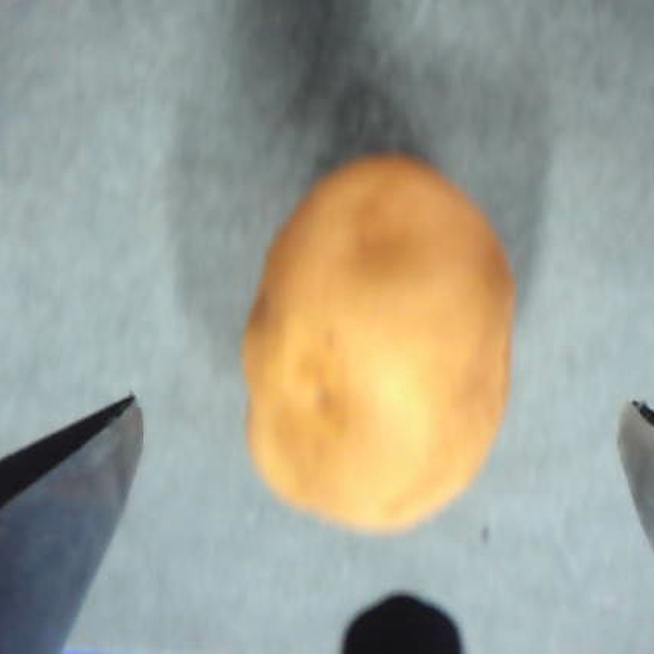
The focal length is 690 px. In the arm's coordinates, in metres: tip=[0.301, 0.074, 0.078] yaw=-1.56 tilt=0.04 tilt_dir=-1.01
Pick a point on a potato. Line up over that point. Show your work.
Potato: at (381, 361)
Going straight down, the gripper lands at: (391, 396)
Gap right in the image: about -0.002 m
Gap up in the image: about 0.007 m
Image right, in the arm's axes = (cos(yaw), sin(yaw)) = (cos(-1.56), sin(-1.56)) = (0.011, -1.000)
Image up, in the arm's axes = (-sin(yaw), cos(yaw)) = (1.000, 0.011)
Move = gap right * image right + gap up * image up = -0.002 * (0.011, -1.000) + 0.007 * (1.000, 0.011) = (0.007, 0.002) m
Goal = tip + move = (0.301, 0.074) + (0.007, 0.002) = (0.308, 0.076) m
Distance to move = sqrt(0.007^2 + 0.002^2) = 0.007 m
Already lined up (within 0.02 m)? 0.007 < 0.02, so yes
